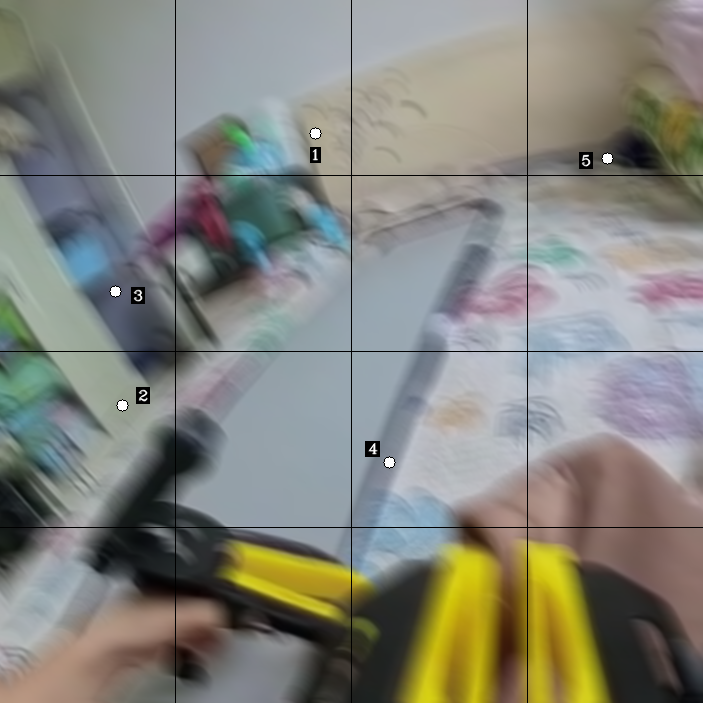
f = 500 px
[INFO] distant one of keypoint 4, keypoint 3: keypoint 3
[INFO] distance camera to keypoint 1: 8.0 ft
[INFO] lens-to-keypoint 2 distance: 9.9 ft
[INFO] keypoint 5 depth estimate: 6.1 ft
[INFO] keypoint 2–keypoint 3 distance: 2.7 ft
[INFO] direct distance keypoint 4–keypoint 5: 6.0 ft
